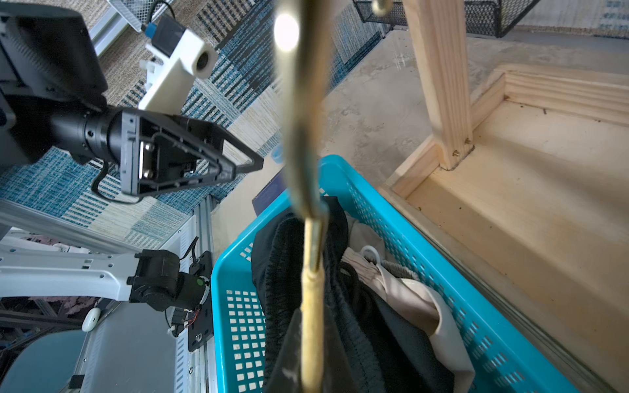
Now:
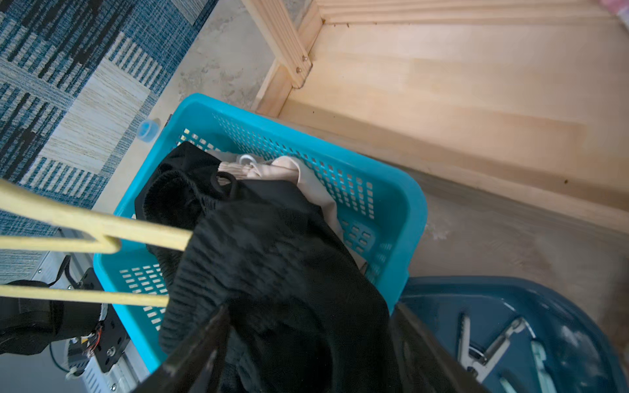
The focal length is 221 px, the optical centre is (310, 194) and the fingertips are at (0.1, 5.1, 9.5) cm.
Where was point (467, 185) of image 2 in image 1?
out of view
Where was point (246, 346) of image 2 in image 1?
out of view
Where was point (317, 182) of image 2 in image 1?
[458, 337]
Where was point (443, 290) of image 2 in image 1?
out of view
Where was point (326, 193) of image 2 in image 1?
[463, 352]
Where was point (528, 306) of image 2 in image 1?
out of view
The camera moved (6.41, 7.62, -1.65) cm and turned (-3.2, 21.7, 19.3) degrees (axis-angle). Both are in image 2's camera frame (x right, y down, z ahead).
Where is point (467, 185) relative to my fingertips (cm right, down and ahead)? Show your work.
Match in image 1: out of view, so can't triangulate
Estimated depth ≈ 20.6 cm
Right of the camera = (x − centre x) × depth / focal length = (467 − 310) × 20.6 / 221 = 14.6 cm
Down from the camera = (y − centre y) × depth / focal length = (185 − 194) × 20.6 / 221 = -0.8 cm
Offset = (right, down, depth) − fingertips = (14.6, -0.8, 20.6) − (0.1, 5.1, 9.5) = (14.5, -5.9, 11.1) cm
If I closed now, would that point be between the fingertips? no
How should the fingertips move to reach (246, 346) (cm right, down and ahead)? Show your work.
Match in image 1: out of view, so can't triangulate
Estimated depth ≈ 9.5 cm
Right of the camera ≈ -2.8 cm
Down from the camera ≈ 6.1 cm
Offset = (right, down, depth) − fingertips = (-2.8, 6.1, 9.5) − (0.1, 5.1, 9.5) = (-2.9, 1.0, 0.0) cm
If I closed now, would that point be between the fingertips? maybe
